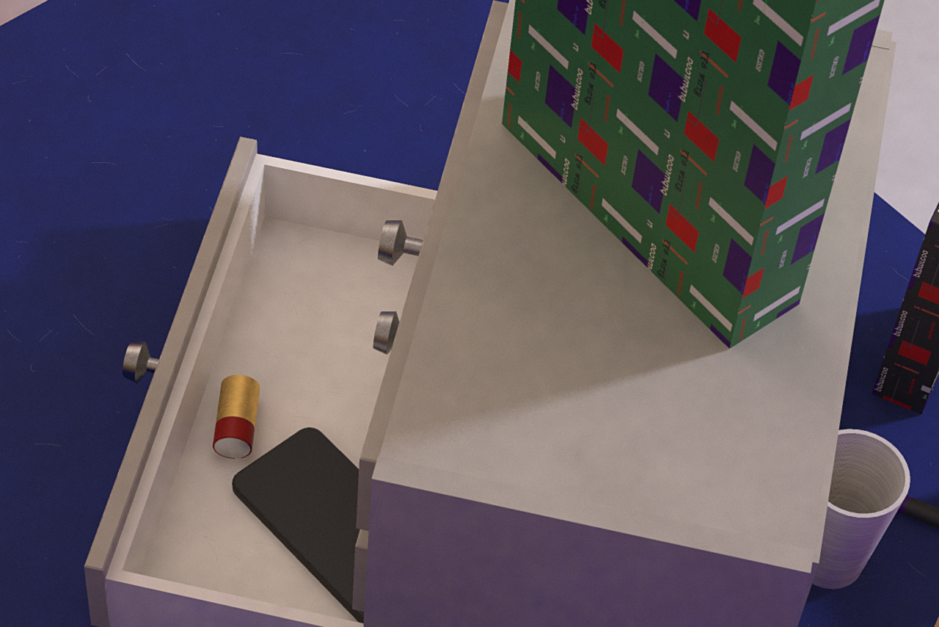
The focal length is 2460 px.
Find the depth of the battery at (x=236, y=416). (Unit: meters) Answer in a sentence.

The battery at (x=236, y=416) appears at a camera distance of 1.61 m.

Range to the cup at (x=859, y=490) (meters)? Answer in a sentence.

In camera coordinates, the cup at (x=859, y=490) has a depth of 1.60 m.

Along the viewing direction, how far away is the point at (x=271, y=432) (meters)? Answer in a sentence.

From the lens, the point at (x=271, y=432) is about 1.63 m away.

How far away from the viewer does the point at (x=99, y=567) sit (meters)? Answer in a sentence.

From the lens, the point at (x=99, y=567) is about 1.48 m away.

